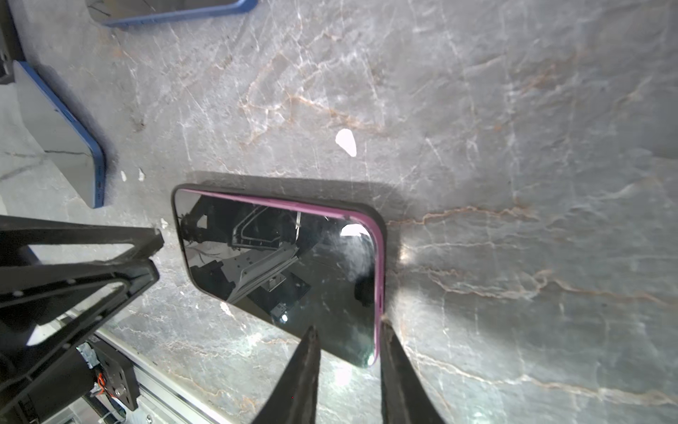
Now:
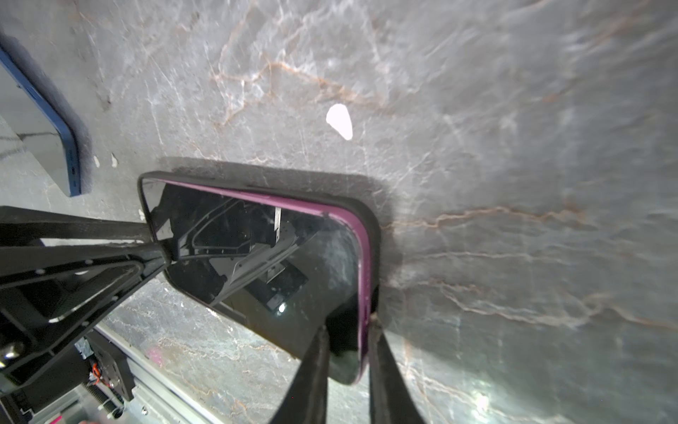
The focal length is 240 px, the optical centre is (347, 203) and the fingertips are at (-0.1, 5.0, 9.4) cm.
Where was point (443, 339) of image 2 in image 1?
[432, 318]
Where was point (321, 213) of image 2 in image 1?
[342, 216]
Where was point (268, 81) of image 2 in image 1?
[288, 110]
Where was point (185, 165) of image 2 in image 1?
[211, 178]
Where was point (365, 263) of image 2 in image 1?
[380, 256]
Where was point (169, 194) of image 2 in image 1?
[202, 203]
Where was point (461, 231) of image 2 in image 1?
[442, 226]
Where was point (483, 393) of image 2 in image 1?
[465, 362]
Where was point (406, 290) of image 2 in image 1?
[400, 278]
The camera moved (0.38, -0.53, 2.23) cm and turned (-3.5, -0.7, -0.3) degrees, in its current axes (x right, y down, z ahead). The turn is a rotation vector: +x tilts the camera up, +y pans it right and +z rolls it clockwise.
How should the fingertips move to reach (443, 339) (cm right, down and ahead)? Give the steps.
Match in image 1: (432, 318)
Lens distortion: small
Without the rotation = (432, 318) rotated by (3.5, 0.7, 0.3) degrees = (432, 301)
Shift in y = 301 - 339 = -38 px
Pixels from centre = 301 - 203 = 98 px
Depth = (focal length * move down - pixels from centre * move ahead) / shift = (240 * (-0.53) - 98 * 2.23) / (-38) = (-127.2 - 218.54) / (-38) = -345.74 / (-38) = 9.1 cm
Right of the camera ≈ 3.6 cm
Down from the camera ≈ 4.9 cm
From the fingertips = (right, down, depth) - fingertips = (3.6, 4.9, 9.1) - (-0.1, 5.0, 9.4) = (3.7, -0.1, -0.3) cm
Between the fingers? maybe
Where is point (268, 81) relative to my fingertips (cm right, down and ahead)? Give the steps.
Match in image 1: (288, 110)
Lens distortion: small
Without the rotation = (288, 110) rotated by (3.5, 0.7, 0.3) degrees = (290, 93)
Shift in x = 290 - 268 = 22 px
Pixels from centre = 290 - 347 = -57 px
Depth = (focal length * move right - pixels from centre * move ahead) / shift = (240 * 0.38 - (-57) * 2.23) / 22 = (91.2 - (-127.11)) / 22 = 218.31 / 22 = 9.9 cm
Right of the camera ≈ -3.3 cm
Down from the camera ≈ -4.7 cm
From the fingertips = (right, down, depth) - fingertips = (-3.3, -4.7, 9.9) - (-0.1, 5.0, 9.4) = (-3.2, -9.7, 0.5) cm
Between the fingers? no
